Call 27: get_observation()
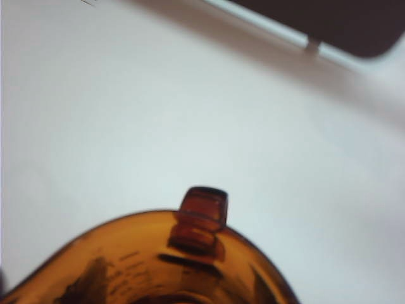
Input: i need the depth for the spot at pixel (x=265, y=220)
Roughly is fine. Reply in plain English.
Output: Seen from the camera, the spot at pixel (x=265, y=220) lies at a depth of 27cm.
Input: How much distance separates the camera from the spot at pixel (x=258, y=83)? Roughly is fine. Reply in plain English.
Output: The camera's distance to the spot at pixel (x=258, y=83) comes out to 40cm.
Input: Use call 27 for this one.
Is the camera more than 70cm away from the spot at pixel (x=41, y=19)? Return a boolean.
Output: False
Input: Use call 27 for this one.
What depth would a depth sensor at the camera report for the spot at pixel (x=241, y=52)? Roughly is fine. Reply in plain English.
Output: The distance between the lens and the spot at pixel (x=241, y=52) is 44cm.
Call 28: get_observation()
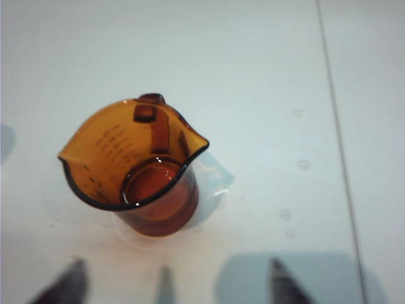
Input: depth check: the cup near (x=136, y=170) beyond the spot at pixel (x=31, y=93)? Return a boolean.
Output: False
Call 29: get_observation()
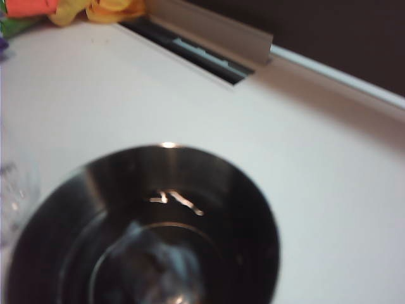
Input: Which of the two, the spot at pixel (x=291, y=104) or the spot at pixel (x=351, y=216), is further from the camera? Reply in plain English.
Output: Of the spot at pixel (x=291, y=104) and the spot at pixel (x=351, y=216), the one with the larger depth is the spot at pixel (x=291, y=104).
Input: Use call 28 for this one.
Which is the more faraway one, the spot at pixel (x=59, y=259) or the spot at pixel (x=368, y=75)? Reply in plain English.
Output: When the spot at pixel (x=59, y=259) and the spot at pixel (x=368, y=75) are compared by camera distance, the farther is the spot at pixel (x=368, y=75).
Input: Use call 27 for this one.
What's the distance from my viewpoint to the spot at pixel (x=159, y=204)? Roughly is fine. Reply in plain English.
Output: By my estimate, the spot at pixel (x=159, y=204) is 26cm from the camera.
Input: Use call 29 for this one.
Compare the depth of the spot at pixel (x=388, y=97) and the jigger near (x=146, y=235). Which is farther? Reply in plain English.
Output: Looking at the spot at pixel (x=388, y=97) and the jigger near (x=146, y=235), the one further back is the spot at pixel (x=388, y=97).
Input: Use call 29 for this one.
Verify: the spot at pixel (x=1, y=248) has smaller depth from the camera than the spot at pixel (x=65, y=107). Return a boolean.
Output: True
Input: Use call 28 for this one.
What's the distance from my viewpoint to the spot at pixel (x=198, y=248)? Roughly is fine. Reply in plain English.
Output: The estimated depth of the spot at pixel (x=198, y=248) from the camera is 17cm.
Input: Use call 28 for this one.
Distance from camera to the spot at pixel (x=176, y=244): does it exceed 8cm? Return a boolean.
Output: True
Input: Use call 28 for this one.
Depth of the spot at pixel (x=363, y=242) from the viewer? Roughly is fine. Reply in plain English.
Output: From where the picture was taken, the spot at pixel (x=363, y=242) is about 16cm away.
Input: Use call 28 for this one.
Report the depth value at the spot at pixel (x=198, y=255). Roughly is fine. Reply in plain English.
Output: The camera's distance to the spot at pixel (x=198, y=255) comes out to 17cm.
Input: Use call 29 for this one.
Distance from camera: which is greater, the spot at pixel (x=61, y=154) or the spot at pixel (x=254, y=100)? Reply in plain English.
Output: Of the spot at pixel (x=61, y=154) and the spot at pixel (x=254, y=100), the more remote from the camera is the spot at pixel (x=254, y=100).
